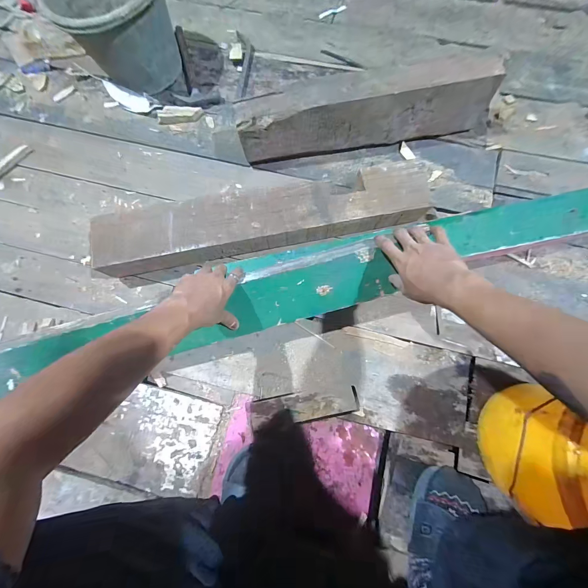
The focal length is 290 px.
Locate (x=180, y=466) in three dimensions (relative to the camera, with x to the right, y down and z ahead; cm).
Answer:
(-21.5, 32.5, 54.6)

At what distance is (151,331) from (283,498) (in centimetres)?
41.3

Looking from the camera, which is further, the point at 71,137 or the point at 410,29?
the point at 410,29

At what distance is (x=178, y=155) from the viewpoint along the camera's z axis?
751 mm

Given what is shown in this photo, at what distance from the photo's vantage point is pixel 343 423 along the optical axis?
1.847 ft

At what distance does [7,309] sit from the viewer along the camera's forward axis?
0.642 metres

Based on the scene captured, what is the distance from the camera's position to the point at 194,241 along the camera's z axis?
1.900 ft

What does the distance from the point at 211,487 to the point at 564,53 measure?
4.723ft

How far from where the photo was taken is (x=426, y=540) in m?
0.466

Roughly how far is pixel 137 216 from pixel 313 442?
56.7 centimetres

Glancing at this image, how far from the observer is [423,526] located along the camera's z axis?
0.484m

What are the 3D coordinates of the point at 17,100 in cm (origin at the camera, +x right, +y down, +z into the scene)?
(-75.7, -53.1, 79.1)

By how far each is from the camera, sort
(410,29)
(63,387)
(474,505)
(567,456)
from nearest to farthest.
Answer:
(63,387), (567,456), (474,505), (410,29)

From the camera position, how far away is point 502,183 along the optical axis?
0.697 metres

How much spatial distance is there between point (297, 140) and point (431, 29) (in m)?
0.631

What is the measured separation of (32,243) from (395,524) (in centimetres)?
97.9

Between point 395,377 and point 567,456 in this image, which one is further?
point 395,377

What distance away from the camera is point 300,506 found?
528mm

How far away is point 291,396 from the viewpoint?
0.561m

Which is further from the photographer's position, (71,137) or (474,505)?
(71,137)

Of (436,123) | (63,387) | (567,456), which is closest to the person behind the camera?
(63,387)

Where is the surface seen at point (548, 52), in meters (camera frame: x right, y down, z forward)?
(0.748, -0.709, 0.849)

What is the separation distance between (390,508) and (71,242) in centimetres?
88.2
